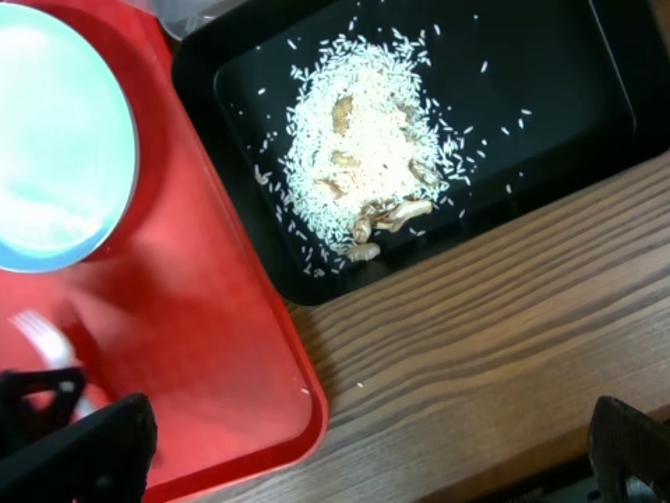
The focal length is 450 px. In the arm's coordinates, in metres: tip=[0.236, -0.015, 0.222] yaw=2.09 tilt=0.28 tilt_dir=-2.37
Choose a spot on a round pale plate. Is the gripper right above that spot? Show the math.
Round pale plate: pixel (32, 133)
Spot straight below the gripper: (396, 250)
Error right in the image ≈ -0.269 m
Error up in the image ≈ 0.082 m
Image right, in the arm's axes = (cos(yaw), sin(yaw)) = (cos(2.09), sin(2.09)) = (-0.496, 0.868)
Image up, in the arm's axes = (-sin(yaw), cos(yaw)) = (-0.868, -0.496)
Move = error right × image right + error up × image up = -0.269 × (-0.496, 0.868) + 0.082 × (-0.868, -0.496) = (0.062, -0.274) m
Target = tip + move = (0.236, -0.015) + (0.062, -0.274) = (0.298, -0.289) m
Distance to move = √(0.062² + (-0.274)²) = 0.281 m
Lined up (within 0.02 m)? 0.281 ≥ 0.02, so no
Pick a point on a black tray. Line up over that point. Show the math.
Black tray: pixel (575, 50)
Spot straight below the gripper: (396, 250)
Error right in the image ≈ 0.113 m
Error up in the image ≈ 0.131 m
Image right, in the arm's axes = (cos(yaw), sin(yaw)) = (cos(2.09), sin(2.09)) = (-0.496, 0.868)
Image up, in the arm's axes = (-sin(yaw), cos(yaw)) = (-0.868, -0.496)
Move = error right × image right + error up × image up = 0.113 × (-0.496, 0.868) + 0.131 × (-0.868, -0.496) = (-0.170, 0.033) m
Target = tip + move = (0.236, -0.015) + (-0.170, 0.033) = (0.066, 0.018) m
Distance to move = √((-0.170)² + 0.033²) = 0.173 m
Lined up already (within 0.02 m)? 0.173 ≥ 0.02, so no
